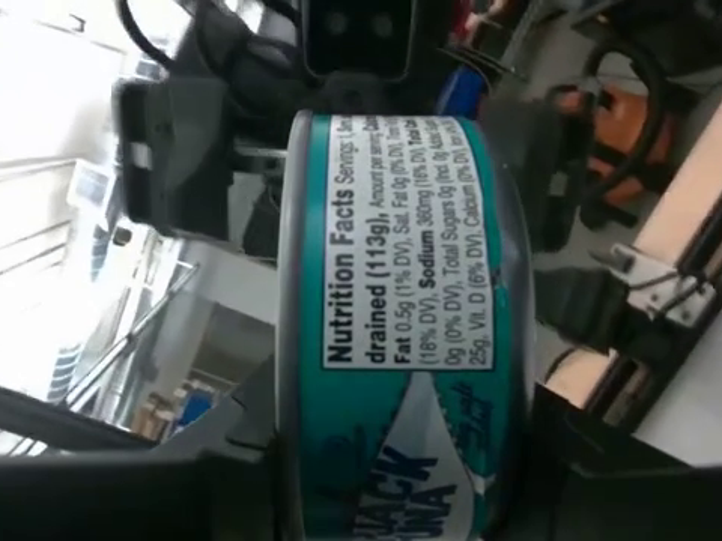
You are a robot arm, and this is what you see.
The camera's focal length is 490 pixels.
1. Estimate the distance between the camera and the point at (593, 235).
2177 mm.
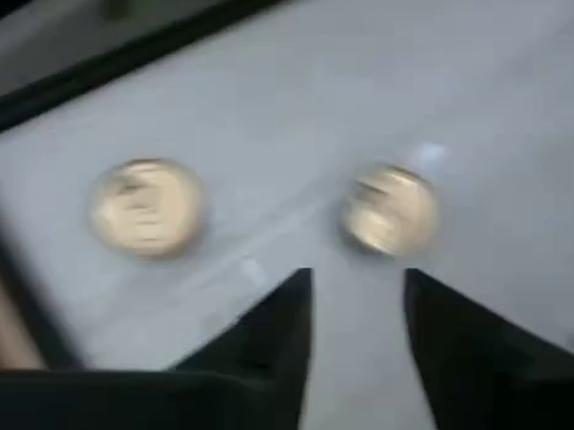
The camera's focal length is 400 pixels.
2. Estimate the distance between the camera and the point at (264, 52).
443 mm.
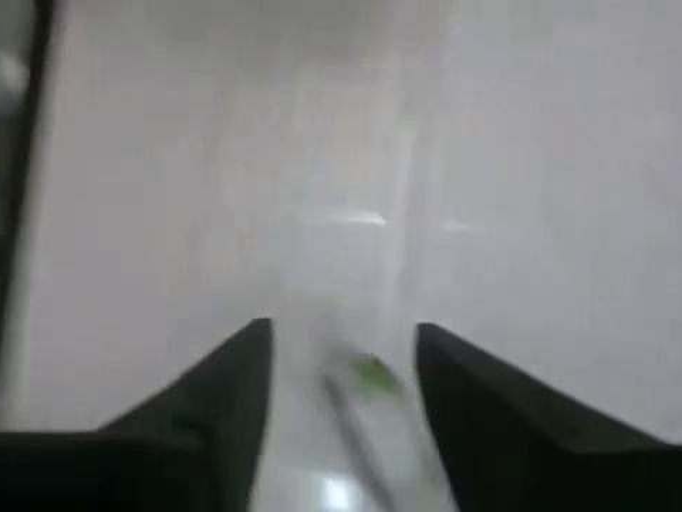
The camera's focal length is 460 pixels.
3. Estimate the distance between the camera and the point at (498, 269).
340 mm.
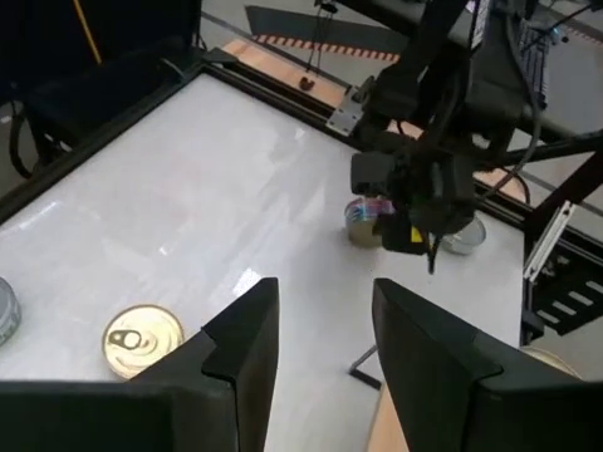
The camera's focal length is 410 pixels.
4. Estimate the distance between the camera and the point at (29, 234).
513 mm.
